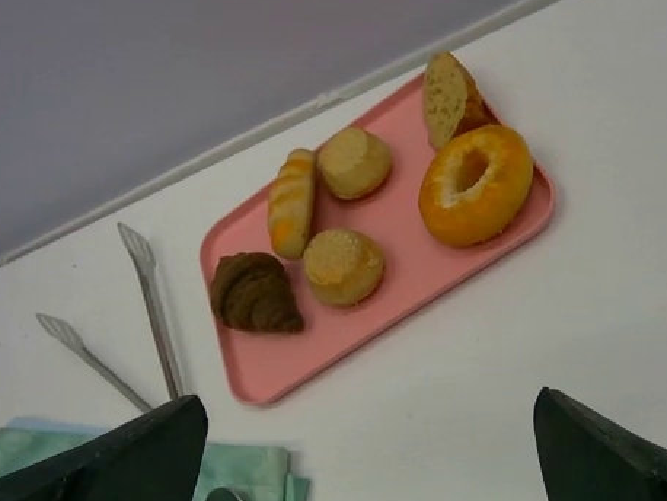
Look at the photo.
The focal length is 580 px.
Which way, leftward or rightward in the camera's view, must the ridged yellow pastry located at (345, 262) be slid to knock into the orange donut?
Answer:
Rightward
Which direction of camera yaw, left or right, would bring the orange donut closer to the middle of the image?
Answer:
Right
